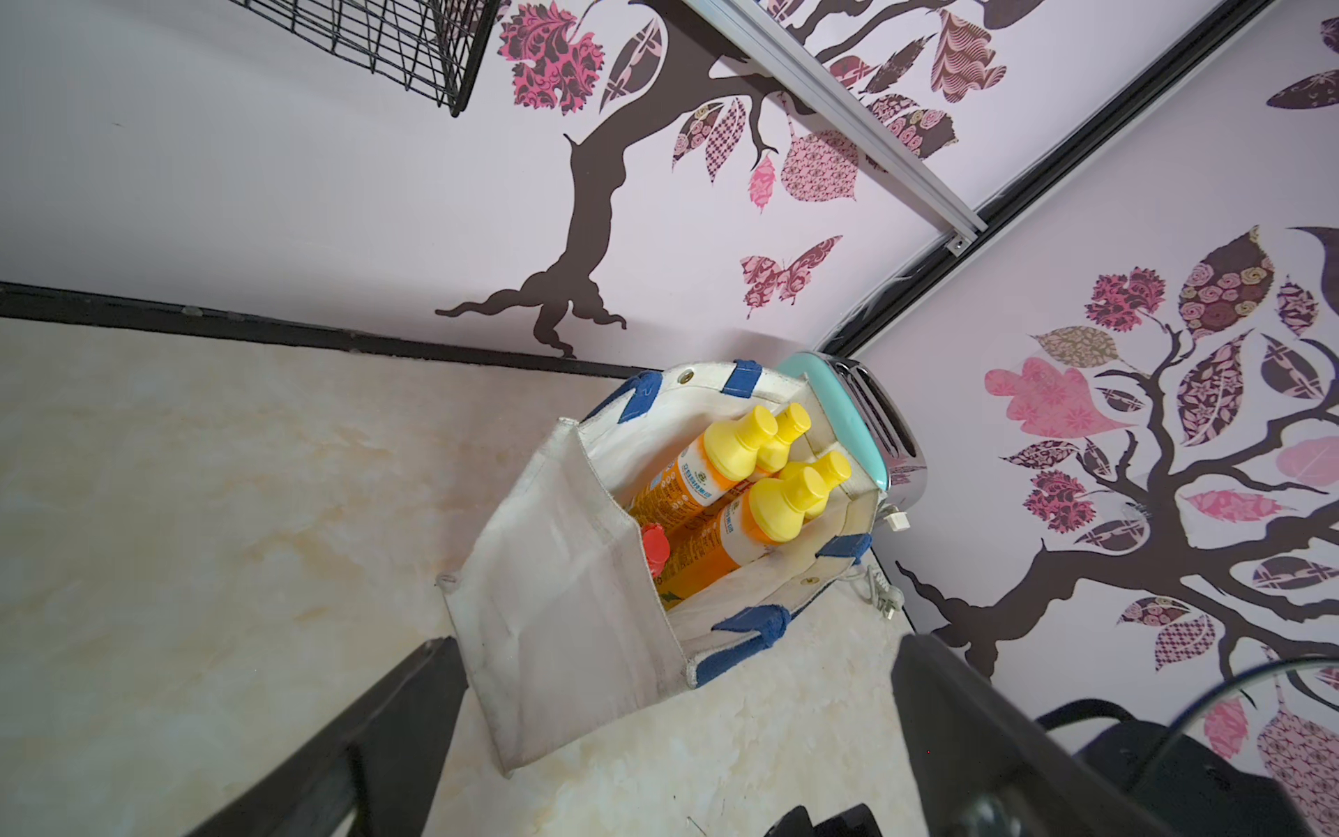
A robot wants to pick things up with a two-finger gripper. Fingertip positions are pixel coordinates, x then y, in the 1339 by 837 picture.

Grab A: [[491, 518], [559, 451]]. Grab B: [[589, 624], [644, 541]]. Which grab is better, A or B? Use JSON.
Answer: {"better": "B", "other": "off_balance"}

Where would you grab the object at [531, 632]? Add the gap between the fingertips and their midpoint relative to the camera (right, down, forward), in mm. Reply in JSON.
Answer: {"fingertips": [[642, 760], [676, 594]], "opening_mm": 80, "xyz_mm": [-7, 131, 247]}

